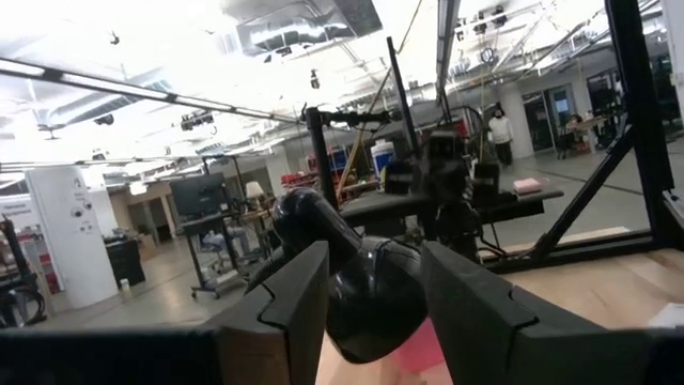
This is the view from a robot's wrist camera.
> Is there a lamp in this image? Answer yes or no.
yes
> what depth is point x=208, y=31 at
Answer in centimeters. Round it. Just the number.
351
